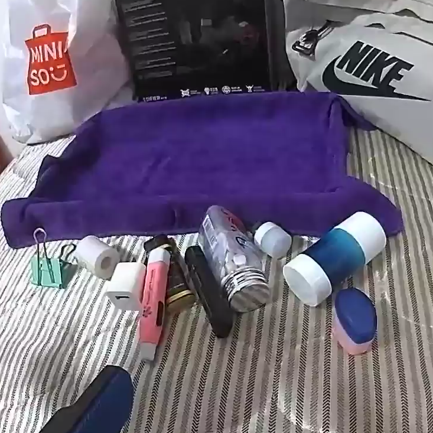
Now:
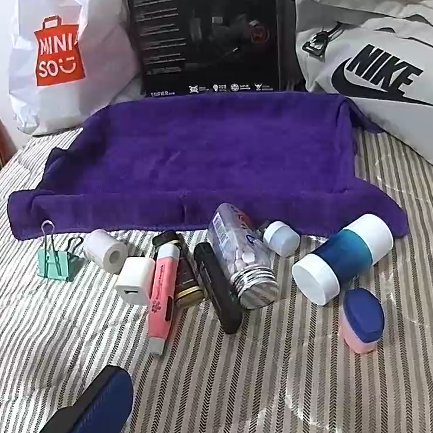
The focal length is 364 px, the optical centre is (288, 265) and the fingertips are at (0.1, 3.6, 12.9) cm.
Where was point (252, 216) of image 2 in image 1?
[243, 218]
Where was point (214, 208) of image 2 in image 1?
[204, 210]
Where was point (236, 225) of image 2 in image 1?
[226, 227]
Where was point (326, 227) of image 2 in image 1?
[317, 226]
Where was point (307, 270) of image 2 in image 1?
[298, 271]
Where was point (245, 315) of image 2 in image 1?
[236, 318]
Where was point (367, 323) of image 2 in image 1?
[359, 324]
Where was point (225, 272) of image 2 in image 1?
[215, 275]
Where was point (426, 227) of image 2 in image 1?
[420, 224]
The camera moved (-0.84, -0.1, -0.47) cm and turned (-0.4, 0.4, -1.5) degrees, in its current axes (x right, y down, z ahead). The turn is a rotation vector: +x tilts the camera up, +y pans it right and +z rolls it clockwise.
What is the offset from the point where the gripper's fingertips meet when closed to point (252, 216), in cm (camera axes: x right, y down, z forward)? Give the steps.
Match in image 1: (243, 218)
Lens distortion: too large to triangulate
Estimated depth ≈ 29.6 cm
Right of the camera = (x − centre x) × depth / focal length = (252 − 288) × 29.6 / 364 = -2.9 cm
Down from the camera = (y − centre y) × depth / focal length = (216 − 265) × 29.6 / 364 = -4.0 cm
From the fingertips = (right, down, depth) − fingertips = (-2.9, -4.0, 29.6) − (0.1, 3.6, 12.9) = (-3.0, -7.6, 16.7) cm
Is that point where the fingertips would close? no
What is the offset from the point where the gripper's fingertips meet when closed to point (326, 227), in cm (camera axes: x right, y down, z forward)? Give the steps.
Match in image 1: (317, 226)
Lens distortion: small
Corrected for the turn = (317, 226) rotated by (0.4, -0.4, 1.5) degrees = (316, 224)
Shift in x = 316 − 326 = -10 px
Pixels from centre = 316 − 288 = 28 px
Depth = (focal length × move right − pixels from centre × move ahead) / shift = (364 × (-0.84) − 28 × (-0.47)) / (-10) = (-305.76 − (-13.16)) / (-10) = -292.6 / (-10) = 29.3 cm
Right of the camera = (x − centre x) × depth / focal length = (326 − 288) × 29.3 / 364 = 3.1 cm
Down from the camera = (y − centre y) × depth / focal length = (227 − 265) × 29.3 / 364 = -3.1 cm
From the fingertips = (right, down, depth) − fingertips = (3.1, -3.1, 29.3) − (0.1, 3.6, 12.9) = (3.0, -6.7, 16.4) cm
Is that point where the fingertips would close? no
